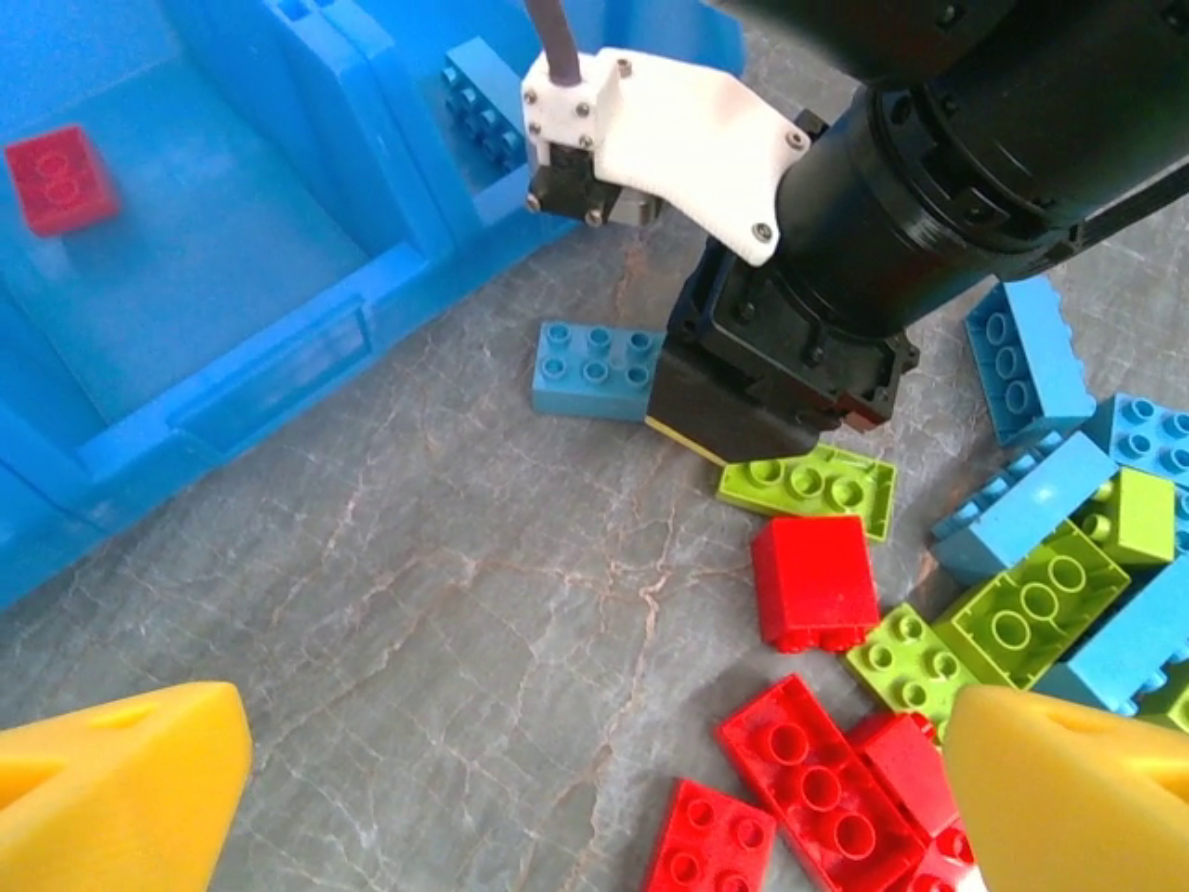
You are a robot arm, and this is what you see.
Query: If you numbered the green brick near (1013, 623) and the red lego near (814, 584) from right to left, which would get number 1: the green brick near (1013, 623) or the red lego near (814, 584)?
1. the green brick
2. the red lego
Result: 1.
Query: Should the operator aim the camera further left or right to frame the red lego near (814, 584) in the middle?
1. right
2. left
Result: 1.
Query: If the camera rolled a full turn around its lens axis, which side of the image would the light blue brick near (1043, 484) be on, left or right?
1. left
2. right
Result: 2.
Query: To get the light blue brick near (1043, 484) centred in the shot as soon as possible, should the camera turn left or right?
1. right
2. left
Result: 1.
